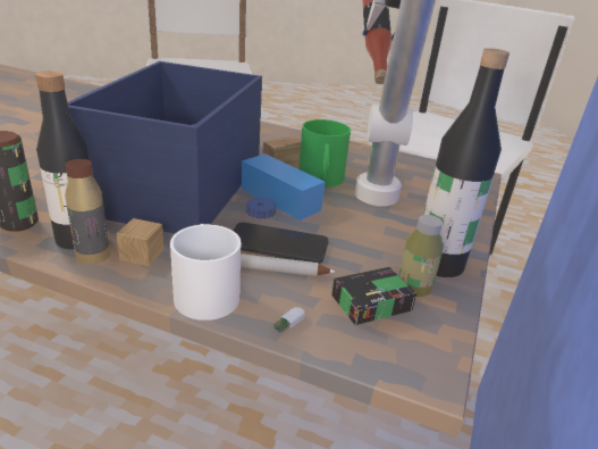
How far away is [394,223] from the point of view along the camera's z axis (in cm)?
85.2

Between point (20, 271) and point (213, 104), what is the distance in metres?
0.460

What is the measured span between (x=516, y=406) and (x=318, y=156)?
534mm

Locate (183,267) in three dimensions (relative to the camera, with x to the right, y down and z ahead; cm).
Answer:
(-13.0, 4.9, 57.5)

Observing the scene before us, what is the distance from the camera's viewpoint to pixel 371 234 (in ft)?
2.669

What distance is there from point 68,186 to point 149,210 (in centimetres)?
14.0

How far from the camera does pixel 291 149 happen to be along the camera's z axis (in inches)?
40.18

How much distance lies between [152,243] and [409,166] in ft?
1.934

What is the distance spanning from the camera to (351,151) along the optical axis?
111.3 cm

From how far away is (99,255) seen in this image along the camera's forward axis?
68.5cm

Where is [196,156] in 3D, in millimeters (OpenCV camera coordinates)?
(-138, -92, 698)

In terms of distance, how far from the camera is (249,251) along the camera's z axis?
741 mm

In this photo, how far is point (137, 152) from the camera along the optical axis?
2.352ft

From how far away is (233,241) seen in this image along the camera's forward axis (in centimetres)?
62.7

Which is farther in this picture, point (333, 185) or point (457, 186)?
point (333, 185)
